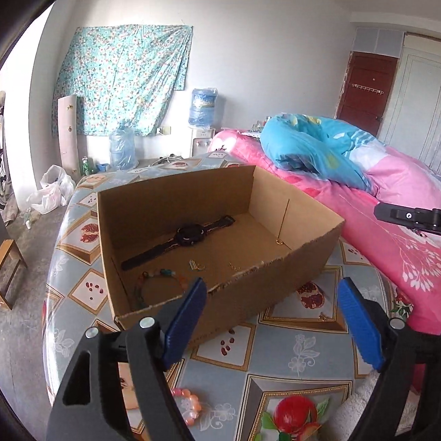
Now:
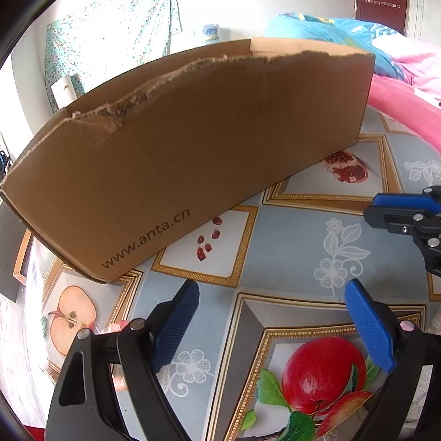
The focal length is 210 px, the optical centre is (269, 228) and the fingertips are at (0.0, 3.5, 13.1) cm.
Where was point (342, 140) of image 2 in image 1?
[311, 276]
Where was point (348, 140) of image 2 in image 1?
[315, 275]
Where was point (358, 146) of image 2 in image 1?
[321, 276]
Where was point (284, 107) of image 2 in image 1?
[283, 275]
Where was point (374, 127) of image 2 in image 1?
[335, 260]
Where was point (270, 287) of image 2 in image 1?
[265, 371]
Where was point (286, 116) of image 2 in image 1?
[282, 279]
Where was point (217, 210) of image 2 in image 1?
[232, 325]
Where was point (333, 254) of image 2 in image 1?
[298, 354]
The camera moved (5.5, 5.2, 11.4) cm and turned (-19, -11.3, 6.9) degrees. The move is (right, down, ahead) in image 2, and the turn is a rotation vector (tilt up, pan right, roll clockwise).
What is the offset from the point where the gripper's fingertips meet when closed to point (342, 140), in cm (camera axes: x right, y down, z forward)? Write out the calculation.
Match in image 1: (311, 276)
Lens distortion: too large to triangulate
Estimated depth ~ 20.4 cm
Right of the camera ~ 7.9 cm
Down from the camera ~ -9.5 cm
From the fingertips = (right, down, depth) - fingertips = (7.9, -9.5, 20.4) - (0.0, 3.5, 13.1) = (7.9, -13.0, 7.3) cm
If I closed now, would that point be between the fingertips? no
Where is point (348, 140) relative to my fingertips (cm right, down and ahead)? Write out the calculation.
Match in image 1: (315, 275)
Lens distortion: too large to triangulate
Estimated depth ~ 21.1 cm
Right of the camera ~ 8.9 cm
Down from the camera ~ -10.0 cm
From the fingertips = (right, down, depth) - fingertips = (8.9, -10.0, 21.1) - (0.0, 3.5, 13.1) = (8.9, -13.5, 8.0) cm
If I closed now, would that point be between the fingertips? no
